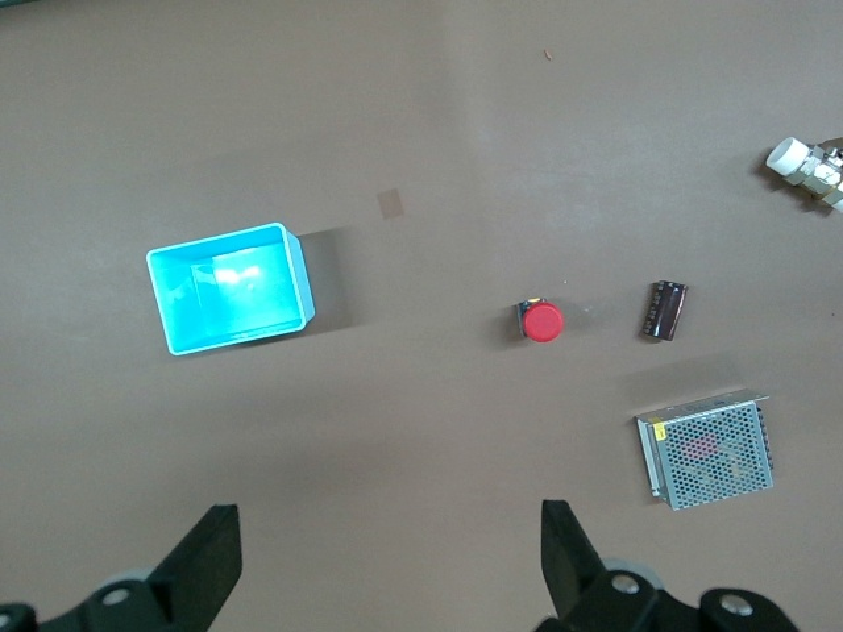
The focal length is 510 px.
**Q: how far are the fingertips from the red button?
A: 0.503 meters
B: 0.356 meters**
B: 0.356 meters

